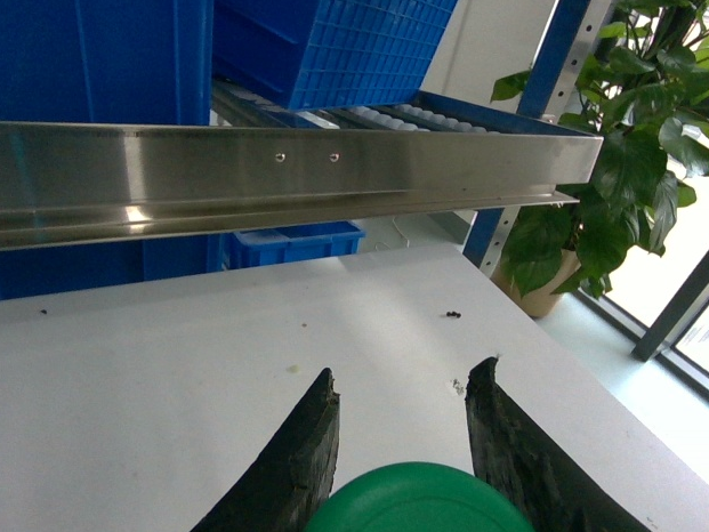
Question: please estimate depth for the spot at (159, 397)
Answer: 37.2 centimeters

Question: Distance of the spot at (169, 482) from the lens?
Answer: 31.7 centimeters

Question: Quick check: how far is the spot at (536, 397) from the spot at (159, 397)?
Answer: 35.2 centimeters

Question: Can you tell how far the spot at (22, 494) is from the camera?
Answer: 29.6 centimeters

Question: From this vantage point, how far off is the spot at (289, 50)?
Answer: 64.4 centimeters

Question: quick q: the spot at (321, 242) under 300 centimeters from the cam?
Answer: yep

